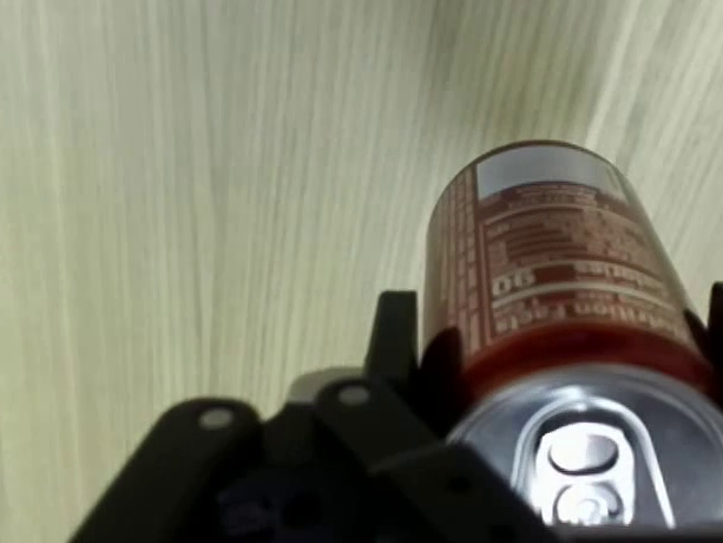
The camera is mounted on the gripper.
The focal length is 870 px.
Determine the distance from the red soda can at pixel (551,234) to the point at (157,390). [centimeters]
23.1
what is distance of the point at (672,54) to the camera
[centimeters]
25.5
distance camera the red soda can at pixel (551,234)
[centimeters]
16.4
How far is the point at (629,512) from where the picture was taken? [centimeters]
14.1
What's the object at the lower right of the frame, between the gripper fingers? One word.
Can
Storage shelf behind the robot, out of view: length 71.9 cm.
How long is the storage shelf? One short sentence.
The storage shelf is 71.9 cm long.
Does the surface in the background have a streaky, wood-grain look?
Yes, it has a pale, streaky wood-grain look.
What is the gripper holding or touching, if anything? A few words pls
A red soda can
